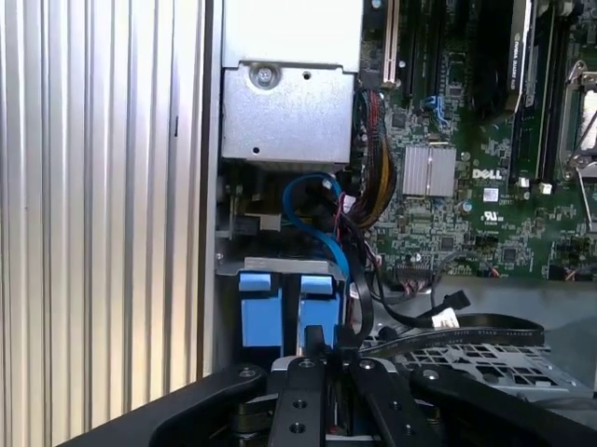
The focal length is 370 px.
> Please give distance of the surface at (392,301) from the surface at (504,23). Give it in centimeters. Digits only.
22.9
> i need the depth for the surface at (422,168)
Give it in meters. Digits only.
0.314
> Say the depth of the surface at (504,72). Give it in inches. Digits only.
9.8
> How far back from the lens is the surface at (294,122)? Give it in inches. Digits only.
7.0
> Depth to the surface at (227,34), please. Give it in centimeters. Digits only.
17.2
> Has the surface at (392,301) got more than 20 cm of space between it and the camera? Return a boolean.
true
